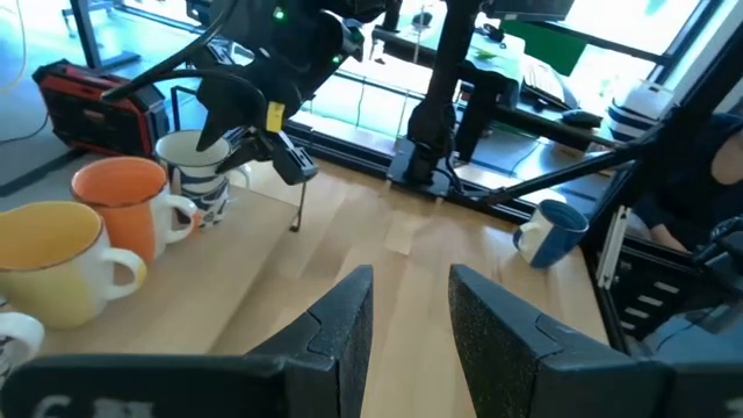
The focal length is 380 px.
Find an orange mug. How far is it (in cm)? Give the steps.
Pixel: (120, 185)
Endpoints: (101, 160), (168, 243)
Apparent size = √((168 - 101)² + (243 - 160)²) = 107 px
Physical size ≈ 11.2 cm
Distance from the camera = focal length × physical size / apparent size = 380 × 11.2 / 107 = 39.8 cm
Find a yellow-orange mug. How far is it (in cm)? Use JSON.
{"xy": [60, 285], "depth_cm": 31.5}
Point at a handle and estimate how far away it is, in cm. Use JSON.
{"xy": [120, 256], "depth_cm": 34.0}
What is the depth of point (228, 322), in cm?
40.8
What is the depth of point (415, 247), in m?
0.64
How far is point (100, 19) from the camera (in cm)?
322.4
